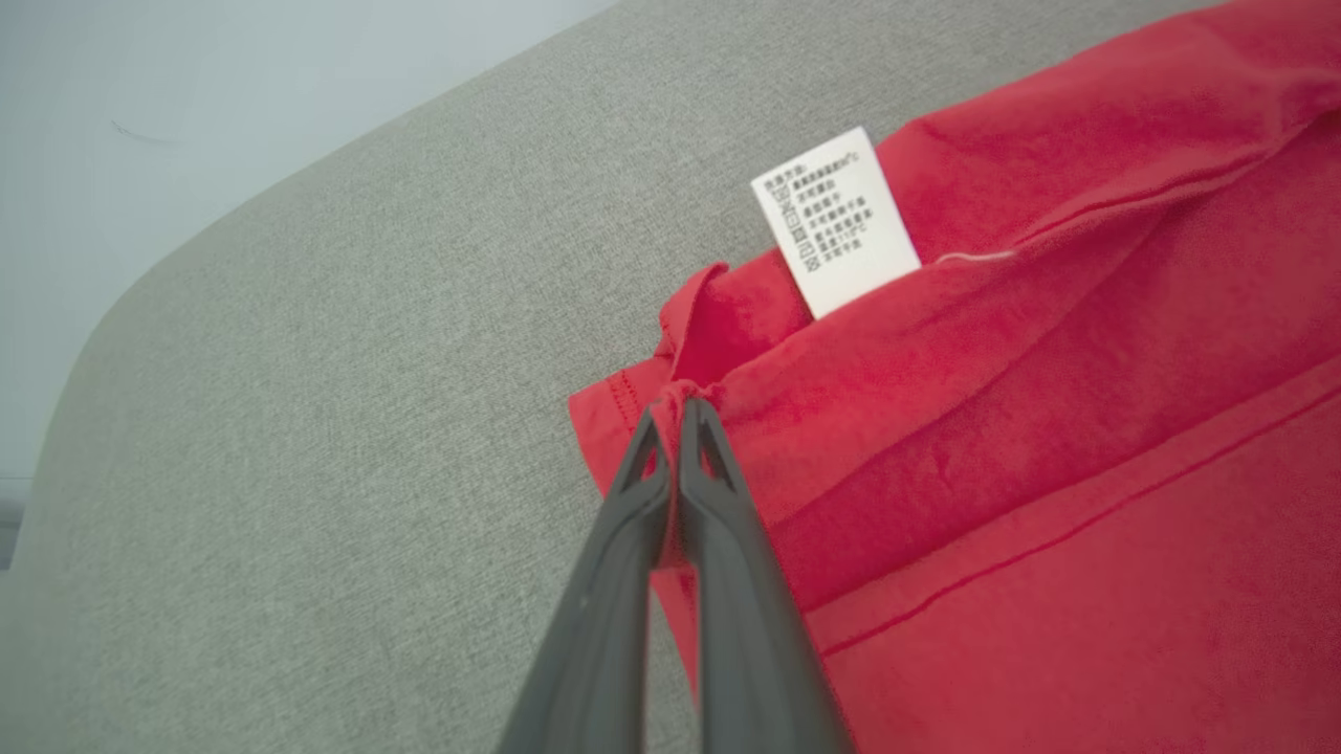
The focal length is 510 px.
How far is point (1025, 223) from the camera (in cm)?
12.8
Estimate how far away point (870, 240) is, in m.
0.109
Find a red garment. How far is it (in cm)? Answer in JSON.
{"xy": [1035, 441], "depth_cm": 11.5}
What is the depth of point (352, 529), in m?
0.155
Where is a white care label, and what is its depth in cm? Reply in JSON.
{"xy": [826, 200], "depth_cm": 10.8}
